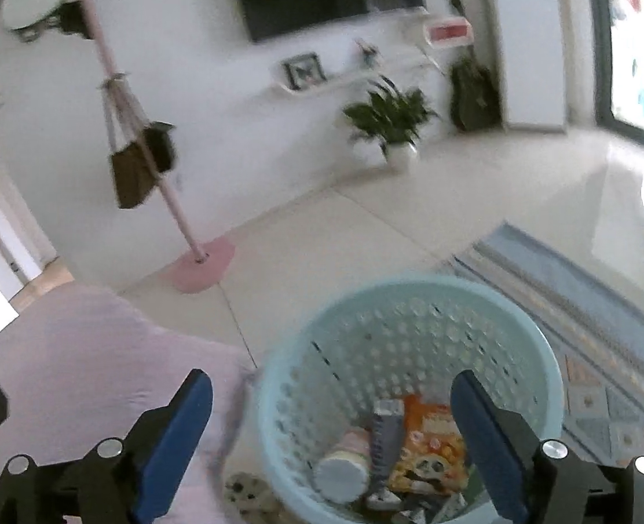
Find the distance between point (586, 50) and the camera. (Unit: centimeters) roughly 169.9 centimeters
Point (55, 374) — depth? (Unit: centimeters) roughly 27.1 centimeters
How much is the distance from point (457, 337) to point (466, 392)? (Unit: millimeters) roughly 300 millimeters
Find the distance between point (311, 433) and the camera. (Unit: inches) roughly 14.2 inches
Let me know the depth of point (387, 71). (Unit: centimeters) roughly 181.7 centimeters
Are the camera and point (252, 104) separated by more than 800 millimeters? yes
